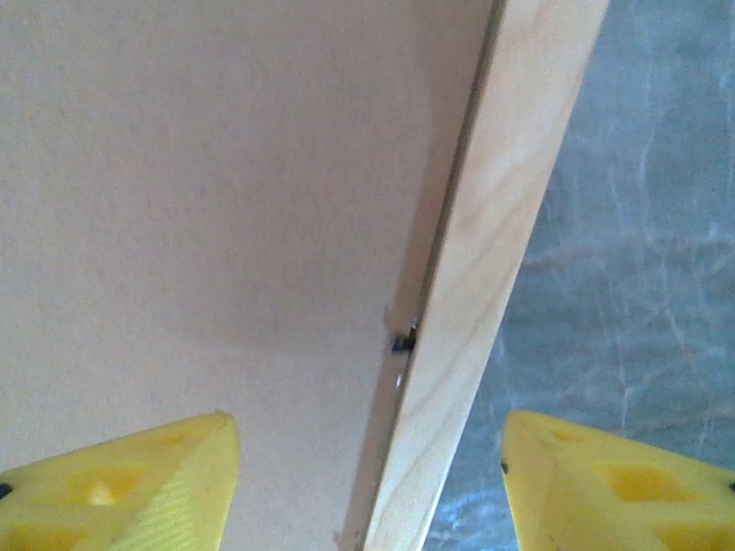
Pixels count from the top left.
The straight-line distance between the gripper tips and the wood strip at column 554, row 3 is 9 cm.
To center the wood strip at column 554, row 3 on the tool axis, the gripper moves 3 cm right and 8 cm up.
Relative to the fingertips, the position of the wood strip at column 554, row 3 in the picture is higher.
